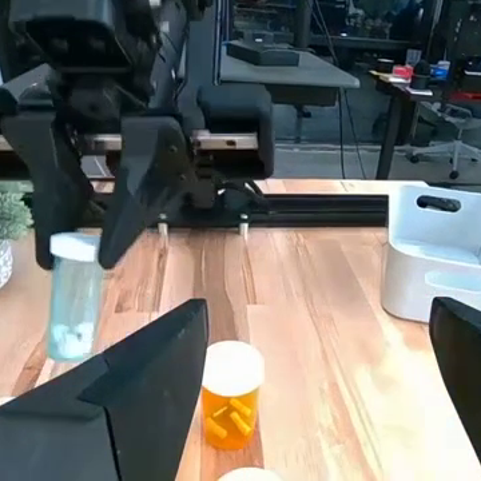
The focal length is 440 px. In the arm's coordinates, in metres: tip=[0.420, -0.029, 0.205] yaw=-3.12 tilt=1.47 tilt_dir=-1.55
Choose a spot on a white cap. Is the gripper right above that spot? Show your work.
White cap: at (75, 246)
Where the gripper would land: below the picture
Error right in the picture ≈ -0.109 m
Error up in the picture ≈ 0.094 m
Picture right, in the arm's axes = (cos(yaw), sin(yaw)) = (cos(-3.12), sin(-3.12)) = (-1.000, -0.022)
Picture up, in the arm's axes = (-sin(yaw), cos(yaw)) = (0.022, -1.000)
Move = error right * picture right + error up * picture up = -0.109 * (-1.000, -0.022) + 0.094 * (0.022, -1.000) = (0.111, -0.092) m
Target = tip + move = (0.420, -0.029) + (0.111, -0.092) = (0.531, -0.121) m
Length of the move = sqrt(0.111^2 + (-0.092)^2) = 0.144 m
Lined up (within 0.02 m)? 0.144 >= 0.02, so no
